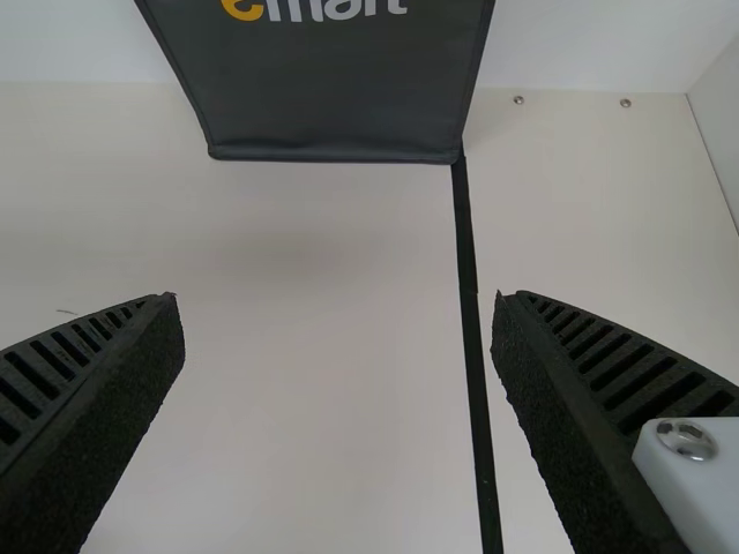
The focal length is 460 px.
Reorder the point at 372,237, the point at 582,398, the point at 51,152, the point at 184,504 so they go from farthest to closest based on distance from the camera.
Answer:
1. the point at 51,152
2. the point at 372,237
3. the point at 184,504
4. the point at 582,398

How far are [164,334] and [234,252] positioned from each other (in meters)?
0.40

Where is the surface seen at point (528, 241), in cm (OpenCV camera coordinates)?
(17.2, -3.8, 49.4)

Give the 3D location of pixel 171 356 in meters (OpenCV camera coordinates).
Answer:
(-0.047, 0.019, 0.108)

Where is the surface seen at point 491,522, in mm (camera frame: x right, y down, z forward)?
(102, 208, 381)

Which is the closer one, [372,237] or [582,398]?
[582,398]

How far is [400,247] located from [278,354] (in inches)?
6.65

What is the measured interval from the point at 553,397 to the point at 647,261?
0.49 metres

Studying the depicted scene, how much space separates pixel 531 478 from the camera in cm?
39.6

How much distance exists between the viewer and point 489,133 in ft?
1.83

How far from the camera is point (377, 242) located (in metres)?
0.49

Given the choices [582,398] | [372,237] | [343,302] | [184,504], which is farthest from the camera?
[372,237]

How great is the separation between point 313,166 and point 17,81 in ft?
1.36

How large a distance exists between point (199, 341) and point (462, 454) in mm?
271

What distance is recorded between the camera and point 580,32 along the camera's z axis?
1.697 ft

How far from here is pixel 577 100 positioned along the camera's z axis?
0.58 m

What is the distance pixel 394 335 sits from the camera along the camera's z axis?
449 mm

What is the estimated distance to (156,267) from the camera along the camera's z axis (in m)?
0.48

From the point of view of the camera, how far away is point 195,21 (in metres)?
0.37

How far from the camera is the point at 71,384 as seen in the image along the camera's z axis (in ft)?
0.25

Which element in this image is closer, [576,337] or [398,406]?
[576,337]

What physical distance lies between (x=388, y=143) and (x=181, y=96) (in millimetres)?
281

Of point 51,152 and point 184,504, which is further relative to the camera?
point 51,152
